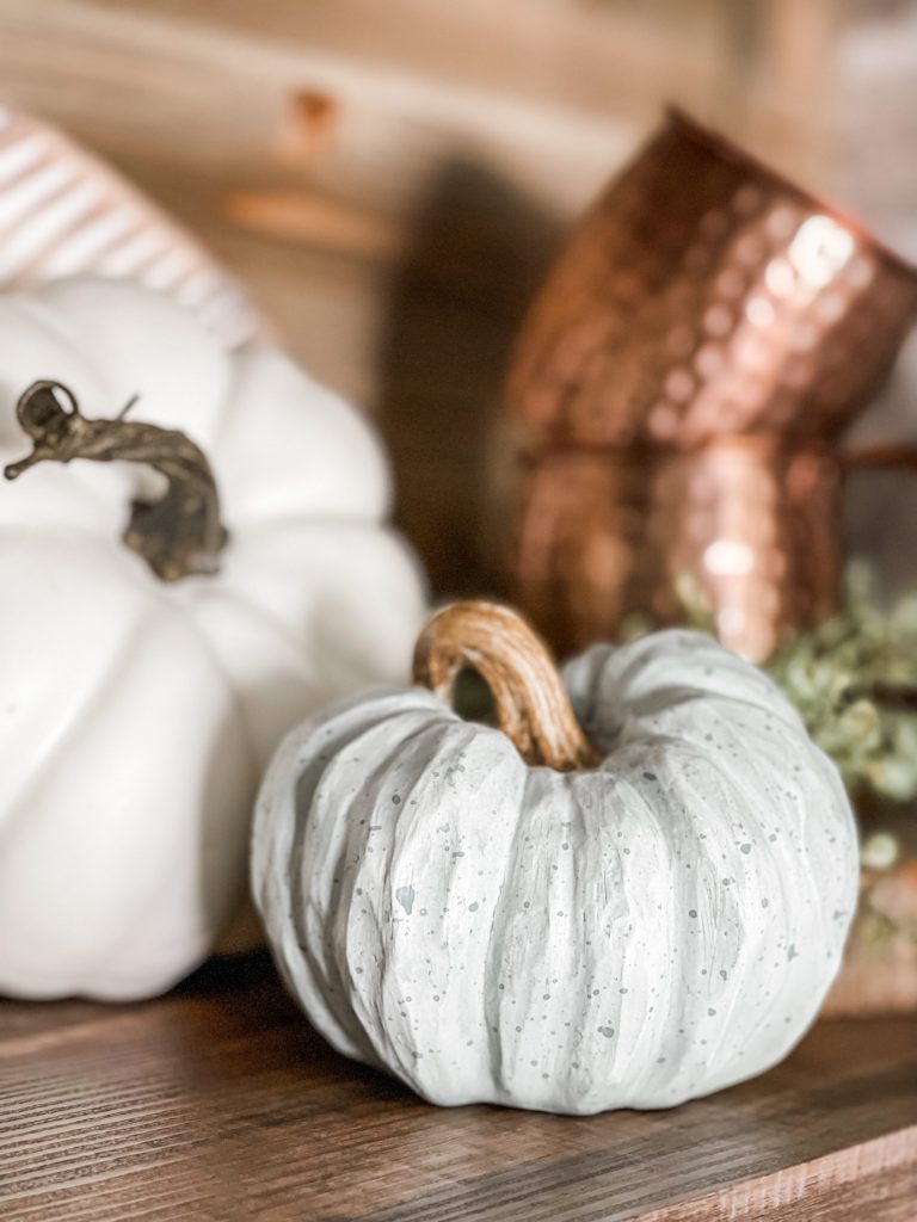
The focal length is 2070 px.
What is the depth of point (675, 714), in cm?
35.9
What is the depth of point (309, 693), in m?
0.413
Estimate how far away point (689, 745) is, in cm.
35.0
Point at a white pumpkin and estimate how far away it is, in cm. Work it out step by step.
Position in the image: (560, 872)
Edge pixels: (252, 872), (854, 872)
Span in pixels = 854 - 252 = 602 px
Actual span ≈ 9.8 cm
Distance from the camera = focal length · actual span / span in pixels = 2070 · 9.8 / 602 = 33.7 cm
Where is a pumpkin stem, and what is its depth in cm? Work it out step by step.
Position in the image: (505, 679)
Edge pixels: (437, 613), (594, 765)
Span in pixels = √((594 - 437)² + (765 - 613)²) = 219 px
Actual span ≈ 3.9 cm
Distance from the camera = focal length · actual span / span in pixels = 2070 · 3.9 / 219 = 36.9 cm
